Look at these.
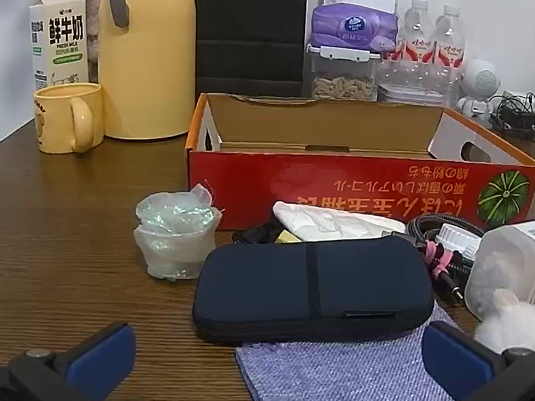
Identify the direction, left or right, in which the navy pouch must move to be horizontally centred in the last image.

left

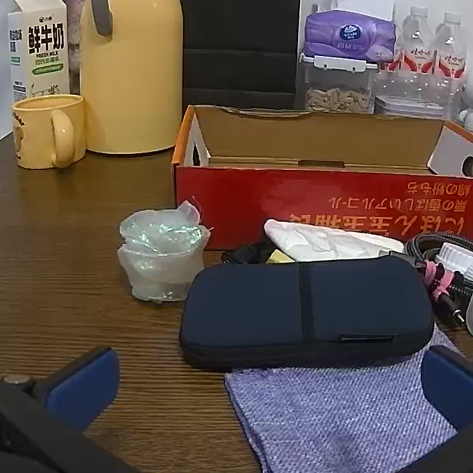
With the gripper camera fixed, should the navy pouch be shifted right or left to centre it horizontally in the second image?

left

